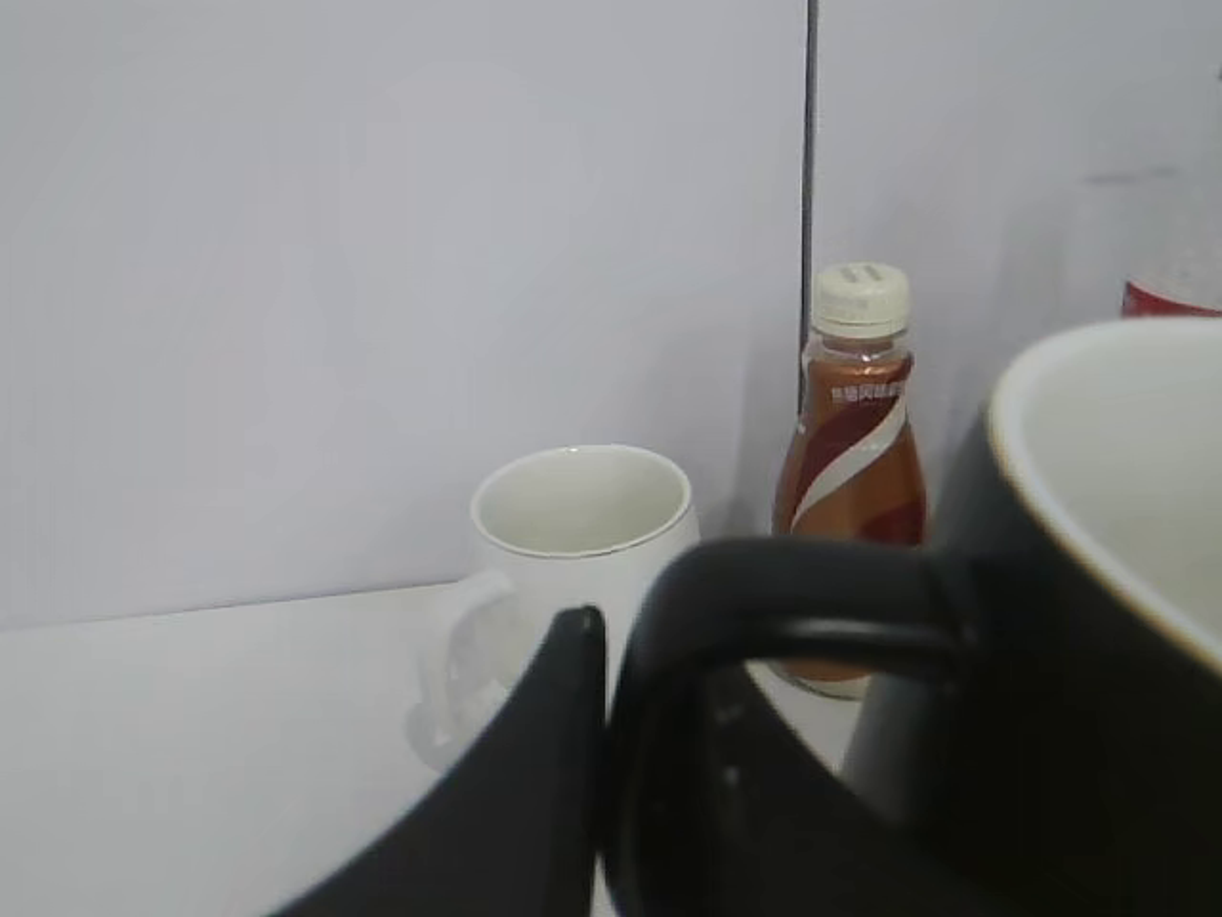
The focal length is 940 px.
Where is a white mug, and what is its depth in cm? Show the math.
Position in the image: (579, 526)
Edge pixels: (439, 764), (628, 445)
Size in pixels = √((628 − 439)² + (764 − 445)²) = 371 px
Real size ≈ 13.9 cm
Depth = focal length × real size / size in pixels = 940 × 13.9 / 371 = 35.2 cm
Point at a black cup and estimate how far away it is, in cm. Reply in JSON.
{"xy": [1033, 768], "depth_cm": 7.7}
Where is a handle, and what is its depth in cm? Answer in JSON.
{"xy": [728, 822], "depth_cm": 7.3}
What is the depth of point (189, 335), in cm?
39.1
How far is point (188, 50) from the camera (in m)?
0.348
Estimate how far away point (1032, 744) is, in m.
0.077
